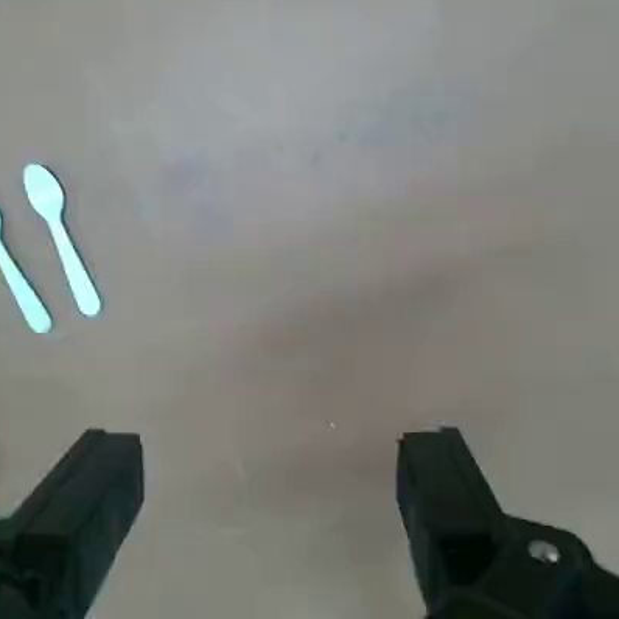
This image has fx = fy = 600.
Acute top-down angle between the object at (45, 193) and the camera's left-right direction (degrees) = 69
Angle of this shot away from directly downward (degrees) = 16
